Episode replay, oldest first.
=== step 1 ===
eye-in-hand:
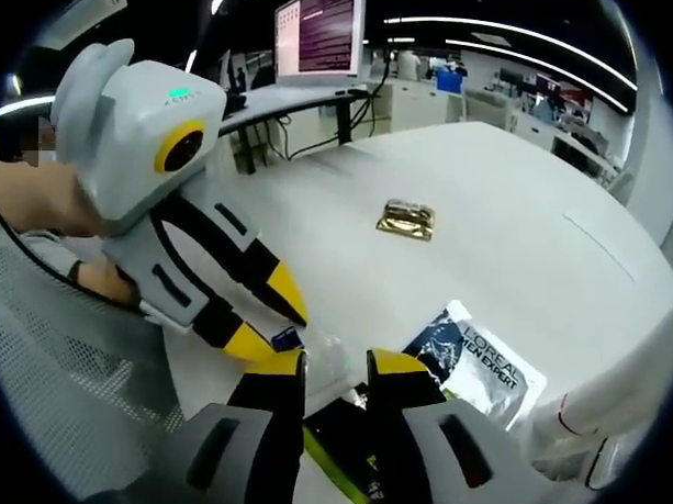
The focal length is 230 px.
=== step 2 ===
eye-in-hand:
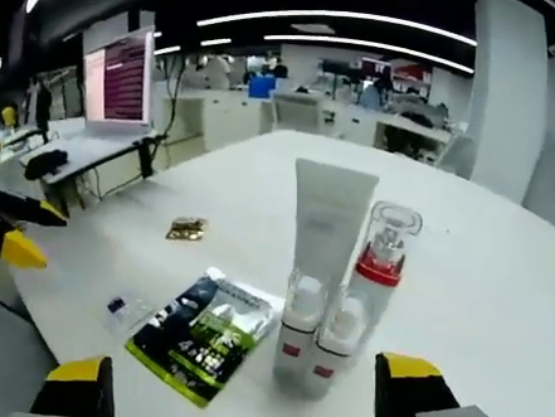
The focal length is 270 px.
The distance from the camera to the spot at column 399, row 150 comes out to 284.3cm.
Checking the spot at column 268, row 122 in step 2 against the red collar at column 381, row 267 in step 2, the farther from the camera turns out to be the spot at column 268, row 122 in step 2.
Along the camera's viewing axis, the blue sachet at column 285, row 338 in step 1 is 16.8cm out.
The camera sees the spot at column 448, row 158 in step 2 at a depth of 152.1cm.
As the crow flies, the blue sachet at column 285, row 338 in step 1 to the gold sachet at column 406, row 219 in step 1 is 18.9cm.
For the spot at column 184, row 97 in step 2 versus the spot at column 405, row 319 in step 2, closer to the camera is the spot at column 405, row 319 in step 2.
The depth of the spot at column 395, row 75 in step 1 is 323.9cm.
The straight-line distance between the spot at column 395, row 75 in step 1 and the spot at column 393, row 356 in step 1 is 464.9cm.
